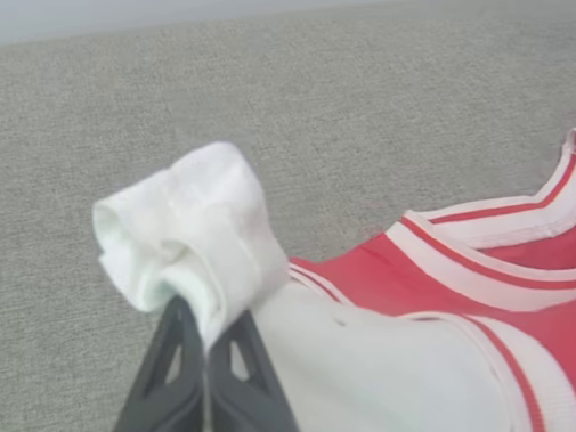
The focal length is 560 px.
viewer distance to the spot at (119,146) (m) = 0.29
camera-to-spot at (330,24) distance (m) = 0.40
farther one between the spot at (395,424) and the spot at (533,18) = spot at (533,18)
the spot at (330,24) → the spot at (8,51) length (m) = 0.22
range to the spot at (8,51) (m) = 0.36
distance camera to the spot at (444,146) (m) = 0.32
